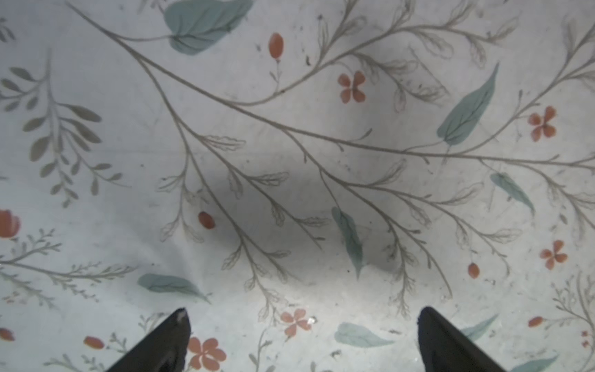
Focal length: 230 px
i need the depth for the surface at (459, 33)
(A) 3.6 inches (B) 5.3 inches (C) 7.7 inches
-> A
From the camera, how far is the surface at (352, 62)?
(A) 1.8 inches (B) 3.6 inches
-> B
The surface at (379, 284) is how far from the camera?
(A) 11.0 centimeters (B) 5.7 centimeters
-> A
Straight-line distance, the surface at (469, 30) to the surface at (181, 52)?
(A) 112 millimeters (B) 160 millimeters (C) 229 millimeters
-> A
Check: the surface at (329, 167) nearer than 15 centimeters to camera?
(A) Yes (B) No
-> A
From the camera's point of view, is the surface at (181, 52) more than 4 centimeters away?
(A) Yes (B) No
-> A
